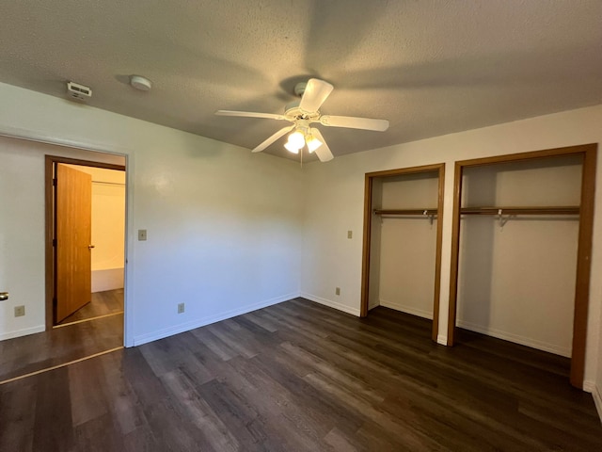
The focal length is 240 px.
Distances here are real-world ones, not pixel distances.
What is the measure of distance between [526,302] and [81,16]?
4.40 metres

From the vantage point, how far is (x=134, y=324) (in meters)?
2.58

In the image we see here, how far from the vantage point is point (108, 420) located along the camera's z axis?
5.38 ft

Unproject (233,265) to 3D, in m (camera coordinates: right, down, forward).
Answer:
(-0.95, 0.55, 3.42)

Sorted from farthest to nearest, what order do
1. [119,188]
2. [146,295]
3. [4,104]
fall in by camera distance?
[119,188] > [146,295] > [4,104]

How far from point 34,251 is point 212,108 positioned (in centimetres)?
266

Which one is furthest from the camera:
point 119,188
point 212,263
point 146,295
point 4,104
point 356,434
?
point 119,188

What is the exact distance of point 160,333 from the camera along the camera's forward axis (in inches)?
109

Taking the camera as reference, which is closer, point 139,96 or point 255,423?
point 255,423

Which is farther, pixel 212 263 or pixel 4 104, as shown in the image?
pixel 212 263

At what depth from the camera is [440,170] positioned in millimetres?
2783

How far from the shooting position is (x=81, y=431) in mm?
1547

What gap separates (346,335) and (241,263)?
67.7 inches

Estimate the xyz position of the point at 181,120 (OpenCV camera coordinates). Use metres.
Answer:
(-1.23, -1.09, 2.49)

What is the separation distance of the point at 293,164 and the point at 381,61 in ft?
8.86

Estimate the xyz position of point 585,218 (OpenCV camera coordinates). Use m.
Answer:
(2.38, -0.06, 2.03)

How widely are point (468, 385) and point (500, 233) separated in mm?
1779

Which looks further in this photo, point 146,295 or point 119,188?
point 119,188

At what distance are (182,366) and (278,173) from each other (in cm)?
282

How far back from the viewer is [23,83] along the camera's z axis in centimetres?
186

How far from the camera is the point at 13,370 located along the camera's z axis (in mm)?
2102

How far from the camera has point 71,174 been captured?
10.5 ft

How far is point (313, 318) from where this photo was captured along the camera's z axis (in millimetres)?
3396
